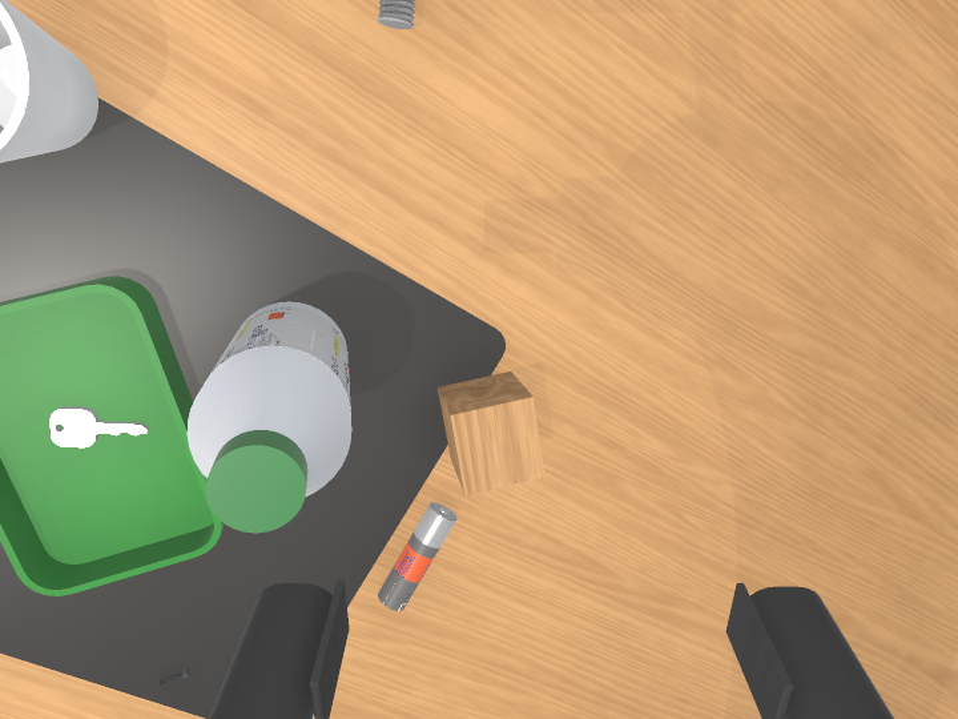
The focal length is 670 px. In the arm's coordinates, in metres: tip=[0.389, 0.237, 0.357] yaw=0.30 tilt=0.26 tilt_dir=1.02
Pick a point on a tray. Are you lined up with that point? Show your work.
Tray: at (115, 478)
Going straight down, the gripper lands at: (399, 302)
Offset right in the image ≈ -0.152 m
Offset up in the image ≈ -0.090 m
Image right, in the arm's axes = (cos(yaw), sin(yaw)) = (cos(0.30), sin(0.30)) = (0.955, 0.296)
Image up, in the arm's axes = (-sin(yaw), cos(yaw)) = (-0.296, 0.955)
Move = offset right · image right + offset up · image up = -0.152 · (0.955, 0.296) + (-0.090) · (-0.296, 0.955) = (-0.119, -0.131) m
Goal = tip + move = (0.389, 0.237) + (-0.119, -0.131) = (0.270, 0.106) m
Distance to move = √((-0.119)² + (-0.131)²) = 0.177 m
Lined up (within 0.02 m)? 0.177 ≥ 0.02, so no
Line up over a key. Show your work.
Key: at (85, 426)
Going straight down, the gripper lands at: (399, 302)
Offset right in the image ≈ -0.161 m
Offset up in the image ≈ -0.059 m
Image right, in the arm's axes = (cos(yaw), sin(yaw)) = (cos(0.30), sin(0.30)) = (0.955, 0.296)
Image up, in the arm's axes = (-sin(yaw), cos(yaw)) = (-0.296, 0.955)
Move = offset right · image right + offset up · image up = -0.161 · (0.955, 0.296) + (-0.059) · (-0.296, 0.955) = (-0.136, -0.104) m
Goal = tip + move = (0.389, 0.237) + (-0.136, -0.104) = (0.253, 0.133) m
Distance to move = √((-0.136)² + (-0.104)²) = 0.171 m
Lined up already (within 0.02 m)? 0.171 ≥ 0.02, so no
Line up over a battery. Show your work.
Battery: at (417, 557)
Going straight down, the gripper lands at: (399, 302)
Offset right in the image ≈ 0.006 m
Offset up in the image ≈ -0.147 m
Image right, in the arm's axes = (cos(yaw), sin(yaw)) = (cos(0.30), sin(0.30)) = (0.955, 0.296)
Image up, in the arm's axes = (-sin(yaw), cos(yaw)) = (-0.296, 0.955)
Move = offset right · image right + offset up · image up = 0.006 · (0.955, 0.296) + (-0.147) · (-0.296, 0.955) = (0.049, -0.139) m
Goal = tip + move = (0.389, 0.237) + (0.049, -0.139) = (0.438, 0.098) m
Distance to move = √(0.049² + (-0.139)²) = 0.147 m
Lined up already (within 0.02 m)? 0.147 ≥ 0.02, so no
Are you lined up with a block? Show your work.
Block: at (491, 432)
Going straight down, the gripper lands at: (399, 302)
Offset right in the image ≈ 0.042 m
Offset up in the image ≈ -0.060 m
Image right, in the arm's axes = (cos(yaw), sin(yaw)) = (cos(0.30), sin(0.30)) = (0.955, 0.296)
Image up, in the arm's axes = (-sin(yaw), cos(yaw)) = (-0.296, 0.955)
Move = offset right · image right + offset up · image up = 0.042 · (0.955, 0.296) + (-0.060) · (-0.296, 0.955) = (0.058, -0.045) m
Goal = tip + move = (0.389, 0.237) + (0.058, -0.045) = (0.447, 0.192) m
Distance to move = √(0.058² + (-0.045)²) = 0.073 m
Lined up (within 0.02 m)? 0.073 ≥ 0.02, so no
